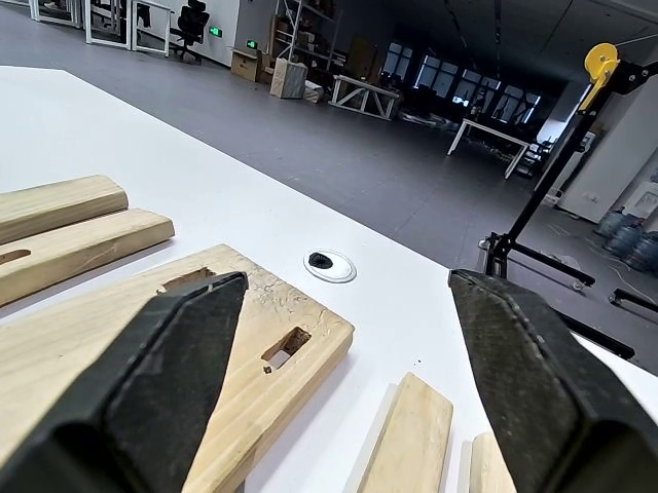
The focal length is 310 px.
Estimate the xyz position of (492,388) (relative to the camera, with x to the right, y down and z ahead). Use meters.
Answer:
(0.036, 0.030, 0.074)

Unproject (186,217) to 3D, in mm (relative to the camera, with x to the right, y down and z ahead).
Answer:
(-163, -49, 336)

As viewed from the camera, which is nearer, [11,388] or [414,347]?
[11,388]

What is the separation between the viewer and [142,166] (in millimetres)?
399

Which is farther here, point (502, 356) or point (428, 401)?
point (428, 401)

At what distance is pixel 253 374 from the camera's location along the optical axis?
17.8cm

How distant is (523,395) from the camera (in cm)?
6.2

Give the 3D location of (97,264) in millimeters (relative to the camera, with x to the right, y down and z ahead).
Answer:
(-184, 2, 239)

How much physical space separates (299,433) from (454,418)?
4.53 inches

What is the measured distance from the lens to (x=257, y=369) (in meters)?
0.181

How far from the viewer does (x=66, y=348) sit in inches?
6.33

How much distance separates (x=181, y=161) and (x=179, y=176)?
51 millimetres

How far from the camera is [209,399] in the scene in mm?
77

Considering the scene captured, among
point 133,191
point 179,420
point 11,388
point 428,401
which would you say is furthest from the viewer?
point 133,191

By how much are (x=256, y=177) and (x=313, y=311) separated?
0.319 metres

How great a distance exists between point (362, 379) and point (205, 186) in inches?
12.59

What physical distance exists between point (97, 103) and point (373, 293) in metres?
0.590

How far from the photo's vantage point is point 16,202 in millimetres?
239

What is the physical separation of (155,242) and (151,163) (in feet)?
0.641

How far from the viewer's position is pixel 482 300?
7.9 centimetres

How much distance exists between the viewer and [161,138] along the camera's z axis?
49.5 centimetres

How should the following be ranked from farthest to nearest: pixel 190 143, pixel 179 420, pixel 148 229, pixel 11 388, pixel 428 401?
pixel 190 143 > pixel 148 229 > pixel 428 401 > pixel 11 388 > pixel 179 420

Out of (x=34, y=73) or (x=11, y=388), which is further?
(x=34, y=73)
